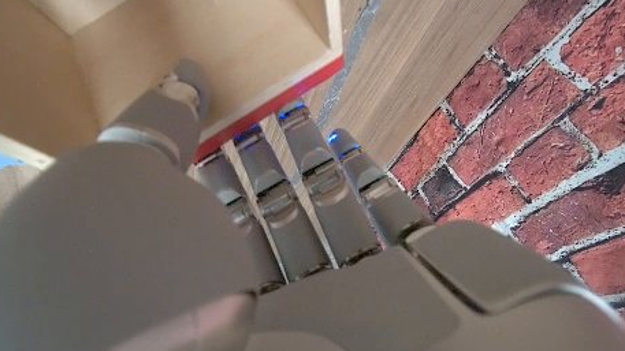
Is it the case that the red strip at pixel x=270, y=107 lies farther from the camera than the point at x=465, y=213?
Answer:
no
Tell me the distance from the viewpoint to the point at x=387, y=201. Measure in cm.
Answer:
11.8
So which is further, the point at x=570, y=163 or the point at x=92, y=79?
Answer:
point at x=570, y=163
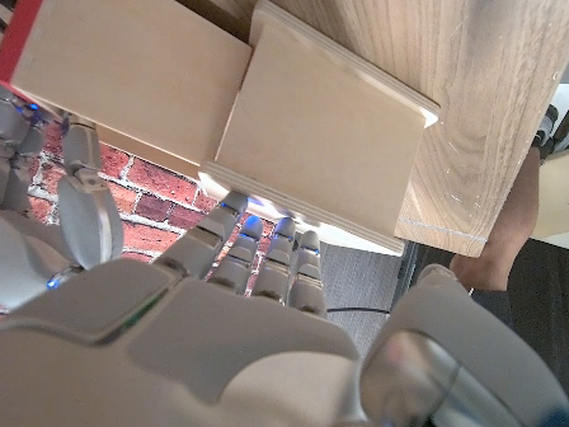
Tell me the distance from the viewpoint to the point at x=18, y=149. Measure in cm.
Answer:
23.4
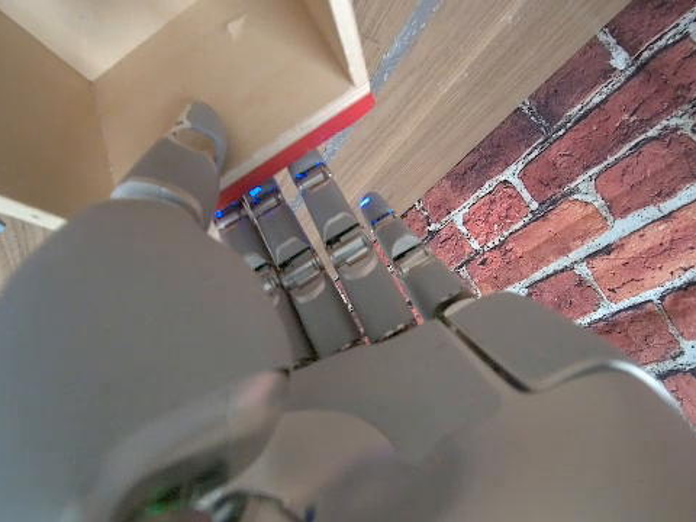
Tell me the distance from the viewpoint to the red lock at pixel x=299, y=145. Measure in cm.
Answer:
12.2
